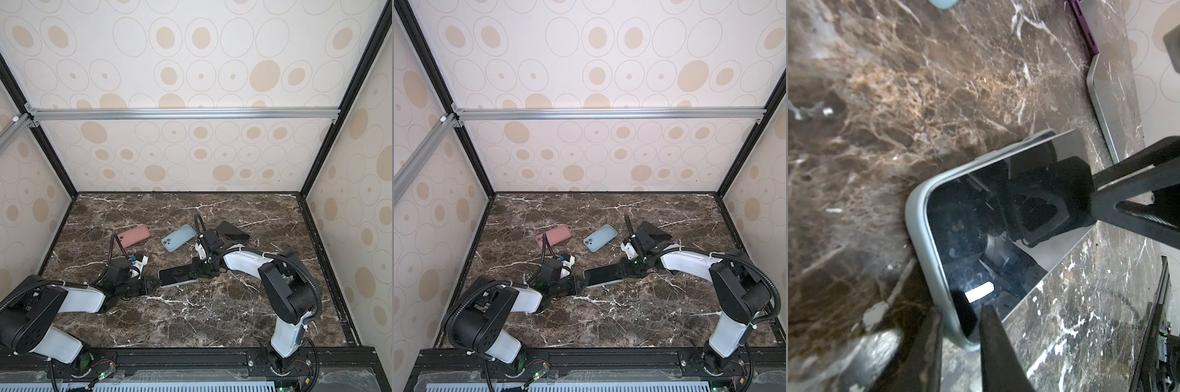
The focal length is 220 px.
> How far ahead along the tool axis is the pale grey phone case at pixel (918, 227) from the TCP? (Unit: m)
0.012m
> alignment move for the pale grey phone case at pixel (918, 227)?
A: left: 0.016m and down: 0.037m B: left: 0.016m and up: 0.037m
B
